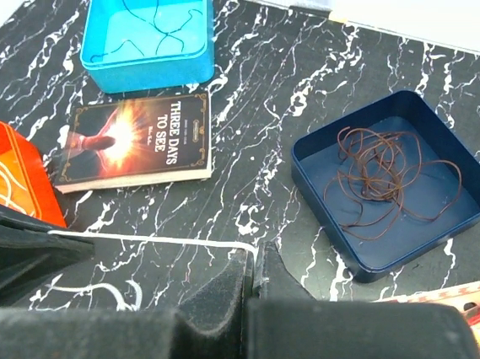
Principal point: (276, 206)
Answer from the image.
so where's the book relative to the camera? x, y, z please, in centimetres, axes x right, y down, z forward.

-19.5, -9.2, 51.4

